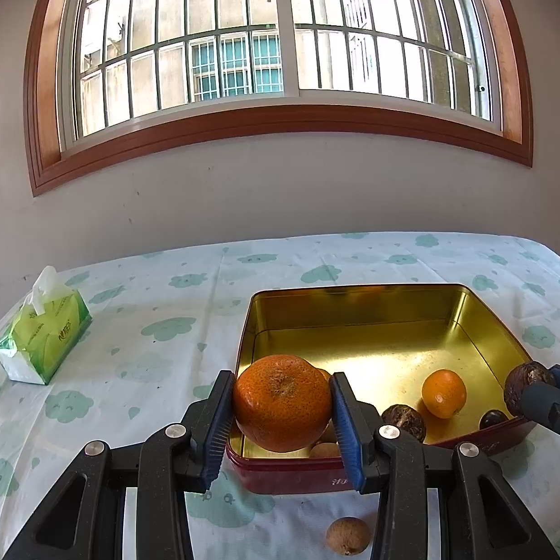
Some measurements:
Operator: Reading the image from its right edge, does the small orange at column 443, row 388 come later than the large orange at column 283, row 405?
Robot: No
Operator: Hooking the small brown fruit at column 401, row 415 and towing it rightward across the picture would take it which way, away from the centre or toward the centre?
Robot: Away from the centre
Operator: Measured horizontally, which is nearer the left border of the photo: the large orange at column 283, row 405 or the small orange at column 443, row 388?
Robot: The large orange
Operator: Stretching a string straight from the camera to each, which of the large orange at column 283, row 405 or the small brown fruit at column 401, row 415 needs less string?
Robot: The large orange
